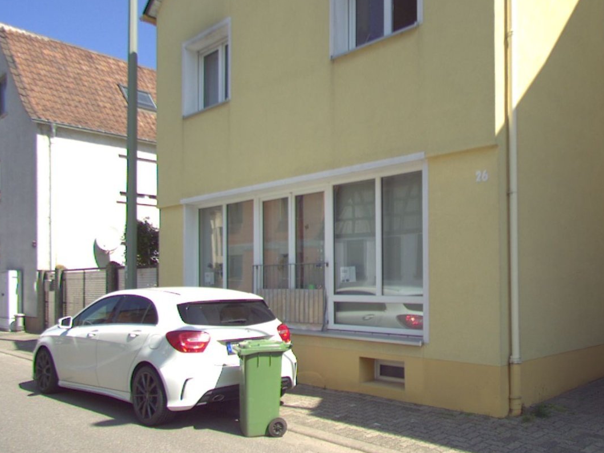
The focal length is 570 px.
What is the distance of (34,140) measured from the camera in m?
17.5

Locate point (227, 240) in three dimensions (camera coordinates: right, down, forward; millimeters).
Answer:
(-1266, 243, 10177)

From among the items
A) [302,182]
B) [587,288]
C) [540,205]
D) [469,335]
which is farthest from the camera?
[302,182]

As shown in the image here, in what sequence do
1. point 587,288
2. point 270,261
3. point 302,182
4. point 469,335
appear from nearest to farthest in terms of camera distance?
point 469,335, point 587,288, point 302,182, point 270,261

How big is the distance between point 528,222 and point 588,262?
178cm

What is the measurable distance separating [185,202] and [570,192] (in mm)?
6691

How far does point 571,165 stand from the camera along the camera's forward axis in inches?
276

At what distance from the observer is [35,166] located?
17.3 metres

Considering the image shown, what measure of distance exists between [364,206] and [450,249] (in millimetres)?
1934

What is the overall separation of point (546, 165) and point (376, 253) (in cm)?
247

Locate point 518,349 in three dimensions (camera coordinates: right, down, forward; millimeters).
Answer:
(2285, 1262, 5740)

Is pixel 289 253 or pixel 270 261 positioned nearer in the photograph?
pixel 289 253

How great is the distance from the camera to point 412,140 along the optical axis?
6739 mm

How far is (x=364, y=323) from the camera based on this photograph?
7859mm

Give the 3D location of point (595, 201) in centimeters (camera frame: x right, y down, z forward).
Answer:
(404, -36, 748)

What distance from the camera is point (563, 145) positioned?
6889 millimetres

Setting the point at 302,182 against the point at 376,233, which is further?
the point at 302,182

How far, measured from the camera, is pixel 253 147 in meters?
9.19

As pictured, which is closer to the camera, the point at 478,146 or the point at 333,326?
the point at 478,146

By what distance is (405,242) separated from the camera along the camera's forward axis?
7356mm

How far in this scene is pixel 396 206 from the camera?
24.5 ft

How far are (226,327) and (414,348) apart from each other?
221 centimetres

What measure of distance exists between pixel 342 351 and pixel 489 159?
315 centimetres
